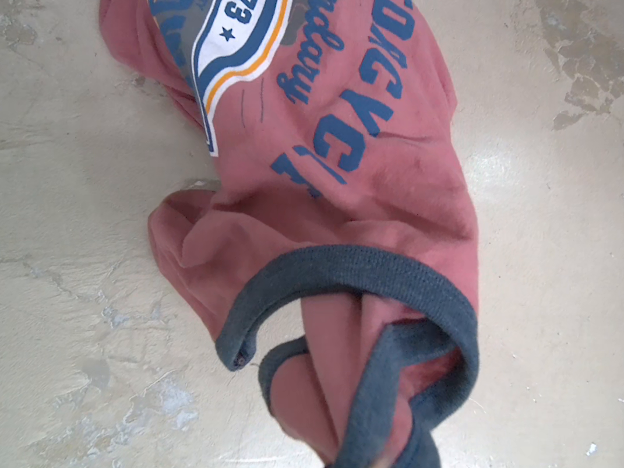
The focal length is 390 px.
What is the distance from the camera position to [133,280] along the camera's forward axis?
275 mm

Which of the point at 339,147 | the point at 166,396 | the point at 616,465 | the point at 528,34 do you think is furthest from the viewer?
the point at 528,34

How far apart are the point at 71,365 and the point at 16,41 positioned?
208mm

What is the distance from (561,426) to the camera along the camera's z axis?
0.287 m

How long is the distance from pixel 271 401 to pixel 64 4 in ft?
1.031

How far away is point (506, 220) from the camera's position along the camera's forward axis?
31.4cm

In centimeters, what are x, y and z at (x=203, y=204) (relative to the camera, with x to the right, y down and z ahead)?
(-7.2, -1.7, 28.0)

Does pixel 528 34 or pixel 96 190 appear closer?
pixel 96 190

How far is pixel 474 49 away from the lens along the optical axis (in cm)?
33.9

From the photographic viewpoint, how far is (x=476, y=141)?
32.4cm

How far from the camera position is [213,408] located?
0.869 feet

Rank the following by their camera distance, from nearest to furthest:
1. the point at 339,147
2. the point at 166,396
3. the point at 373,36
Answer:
the point at 339,147, the point at 373,36, the point at 166,396

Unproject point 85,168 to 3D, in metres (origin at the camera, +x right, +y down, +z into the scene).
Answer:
(-0.150, -0.040, 0.285)

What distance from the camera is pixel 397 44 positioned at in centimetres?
21.3

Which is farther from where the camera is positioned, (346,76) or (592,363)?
(592,363)

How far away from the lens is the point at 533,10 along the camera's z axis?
0.355 meters

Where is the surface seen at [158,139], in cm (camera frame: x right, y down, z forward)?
(-10.5, -6.1, 29.4)

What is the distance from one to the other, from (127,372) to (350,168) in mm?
195

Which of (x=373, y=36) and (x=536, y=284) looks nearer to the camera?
(x=373, y=36)

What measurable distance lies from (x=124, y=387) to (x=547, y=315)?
1.051 ft

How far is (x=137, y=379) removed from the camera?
264mm

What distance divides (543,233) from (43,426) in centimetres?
38.4

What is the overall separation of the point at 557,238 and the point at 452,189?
0.205 meters
